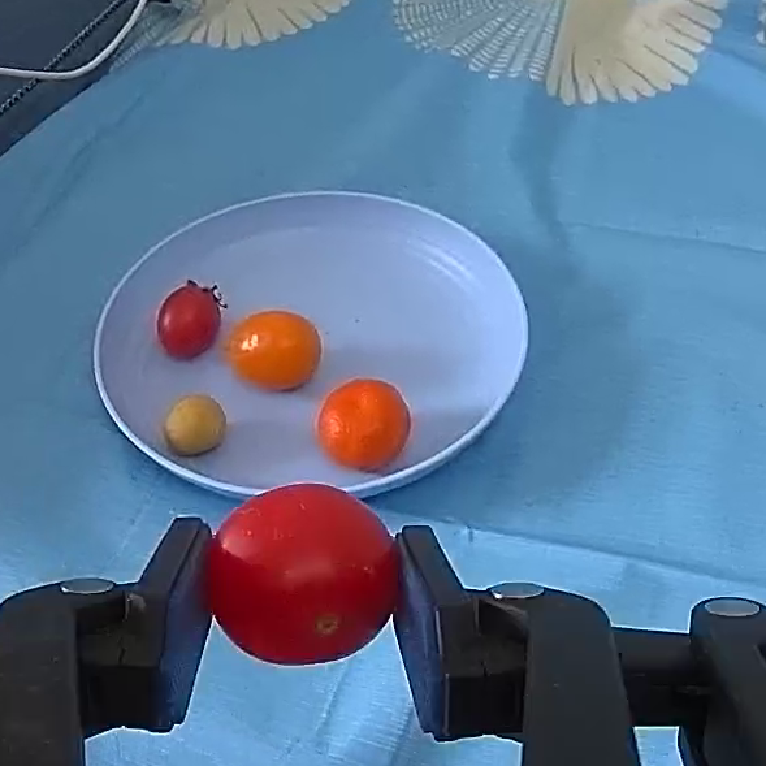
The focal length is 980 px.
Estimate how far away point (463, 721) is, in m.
0.09
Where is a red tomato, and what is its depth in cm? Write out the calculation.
Position in the image: (303, 570)
Edge pixels: (303, 484), (303, 663)
Span in the image = 663 - 484 = 179 px
Real span ~ 2.4 cm
Depth = focal length * real span / span in the image = 980 * 2.4 / 179 = 13.1 cm
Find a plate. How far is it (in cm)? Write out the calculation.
Position in the image: (405, 294)
Edge pixels: (95, 344), (527, 344)
Span in the image = 527 - 95 = 432 px
Real span ~ 19.1 cm
Depth = focal length * real span / span in the image = 980 * 19.1 / 432 = 43.3 cm
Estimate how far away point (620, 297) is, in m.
0.46
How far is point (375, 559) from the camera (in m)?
0.12
